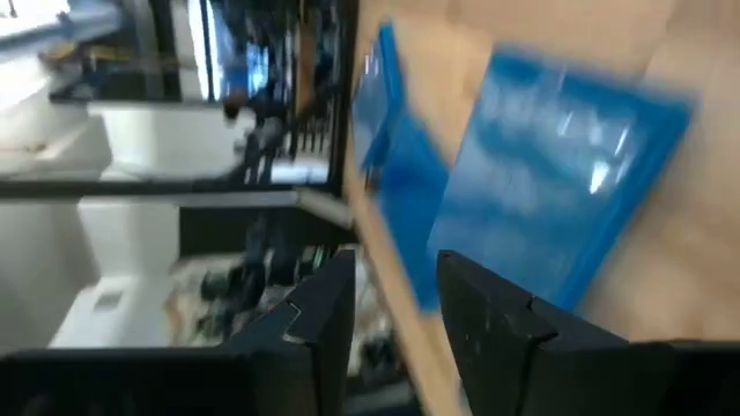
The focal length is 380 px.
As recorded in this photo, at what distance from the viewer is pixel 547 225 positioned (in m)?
0.207

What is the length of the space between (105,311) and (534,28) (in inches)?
170.94

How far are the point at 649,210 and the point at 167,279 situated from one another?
14.106ft

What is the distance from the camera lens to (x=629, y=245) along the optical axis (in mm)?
173

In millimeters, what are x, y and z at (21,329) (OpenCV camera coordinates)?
(-2920, 1025, 3151)

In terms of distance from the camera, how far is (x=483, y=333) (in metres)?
0.075

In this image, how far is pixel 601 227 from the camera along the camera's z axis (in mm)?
175

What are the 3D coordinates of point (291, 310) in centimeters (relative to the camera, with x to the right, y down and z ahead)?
(-1.4, 1.9, 7.0)

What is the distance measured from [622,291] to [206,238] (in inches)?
150.10

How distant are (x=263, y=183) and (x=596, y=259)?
68.4cm

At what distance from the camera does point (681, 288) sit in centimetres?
15.2

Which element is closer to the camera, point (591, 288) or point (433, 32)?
point (591, 288)

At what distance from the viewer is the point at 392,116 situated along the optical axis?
0.464 m

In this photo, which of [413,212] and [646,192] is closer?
[646,192]

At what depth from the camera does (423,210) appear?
0.394m

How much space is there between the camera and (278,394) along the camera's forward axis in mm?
40

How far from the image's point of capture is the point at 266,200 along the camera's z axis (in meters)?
0.779

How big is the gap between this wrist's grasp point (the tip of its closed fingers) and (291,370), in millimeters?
67

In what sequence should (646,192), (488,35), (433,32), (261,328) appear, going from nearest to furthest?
1. (261,328)
2. (646,192)
3. (488,35)
4. (433,32)

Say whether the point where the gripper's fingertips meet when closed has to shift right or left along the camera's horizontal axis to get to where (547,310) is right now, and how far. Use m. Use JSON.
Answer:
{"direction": "right", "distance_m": 0.023}

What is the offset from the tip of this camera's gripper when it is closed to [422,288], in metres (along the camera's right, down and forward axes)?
(0.044, 0.060, 0.264)

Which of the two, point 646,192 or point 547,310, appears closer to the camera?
point 547,310

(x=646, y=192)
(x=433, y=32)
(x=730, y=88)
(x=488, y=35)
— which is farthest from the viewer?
(x=433, y=32)

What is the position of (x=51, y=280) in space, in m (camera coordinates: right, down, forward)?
(-2.880, 0.653, 3.398)

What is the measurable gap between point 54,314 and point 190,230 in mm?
1435

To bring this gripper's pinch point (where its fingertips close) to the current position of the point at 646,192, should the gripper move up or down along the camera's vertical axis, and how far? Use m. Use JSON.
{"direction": "up", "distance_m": 0.026}

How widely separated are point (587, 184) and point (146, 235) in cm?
421.0
